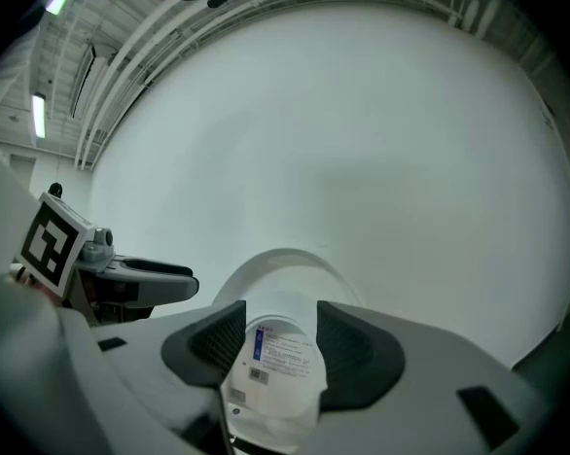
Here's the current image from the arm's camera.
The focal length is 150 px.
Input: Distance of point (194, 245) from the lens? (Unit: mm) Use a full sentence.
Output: From the viewpoint of this photo, point (194, 245) is 436 mm away.
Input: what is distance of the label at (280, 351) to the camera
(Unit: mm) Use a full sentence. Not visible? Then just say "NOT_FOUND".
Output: From where the picture was taken, the label at (280, 351) is about 260 mm away.
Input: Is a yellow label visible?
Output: No
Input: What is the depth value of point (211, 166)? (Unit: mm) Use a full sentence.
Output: Measured from the camera, point (211, 166) is 436 mm away.
